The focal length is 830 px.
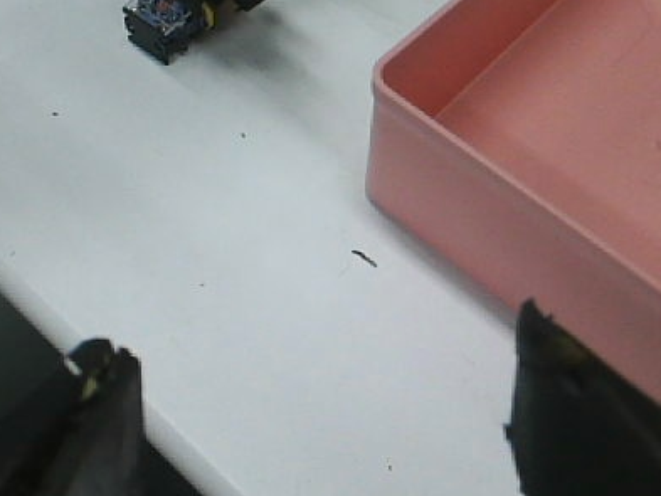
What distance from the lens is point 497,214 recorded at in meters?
0.377

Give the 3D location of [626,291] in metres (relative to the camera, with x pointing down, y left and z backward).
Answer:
(0.018, -0.123, -0.353)

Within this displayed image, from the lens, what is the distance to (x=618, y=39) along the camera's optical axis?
532 mm

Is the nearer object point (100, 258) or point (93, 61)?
point (100, 258)

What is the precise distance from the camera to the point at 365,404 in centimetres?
40.8

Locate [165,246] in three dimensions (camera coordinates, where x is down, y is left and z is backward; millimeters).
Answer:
(-1, 87, -434)

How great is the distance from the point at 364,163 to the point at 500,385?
142 mm

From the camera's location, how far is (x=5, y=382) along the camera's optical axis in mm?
1110

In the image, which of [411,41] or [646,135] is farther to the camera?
[646,135]

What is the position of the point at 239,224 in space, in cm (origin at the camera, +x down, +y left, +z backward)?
(-1.3, 4.9, -44.5)

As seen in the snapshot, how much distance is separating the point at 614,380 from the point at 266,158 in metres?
0.382

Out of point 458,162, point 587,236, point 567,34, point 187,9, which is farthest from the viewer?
point 567,34

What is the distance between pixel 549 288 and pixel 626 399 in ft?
1.013

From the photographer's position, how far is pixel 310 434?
39.9 cm

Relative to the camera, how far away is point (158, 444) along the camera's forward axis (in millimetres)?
397

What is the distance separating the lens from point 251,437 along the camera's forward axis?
395 millimetres

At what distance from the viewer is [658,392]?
39.2 centimetres

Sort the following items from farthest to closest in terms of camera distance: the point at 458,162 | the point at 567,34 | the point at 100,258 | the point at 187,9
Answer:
the point at 567,34 → the point at 187,9 → the point at 100,258 → the point at 458,162

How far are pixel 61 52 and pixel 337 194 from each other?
188mm

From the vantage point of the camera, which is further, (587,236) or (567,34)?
(567,34)

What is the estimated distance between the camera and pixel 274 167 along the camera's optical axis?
46.4 cm

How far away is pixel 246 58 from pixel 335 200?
0.112 m
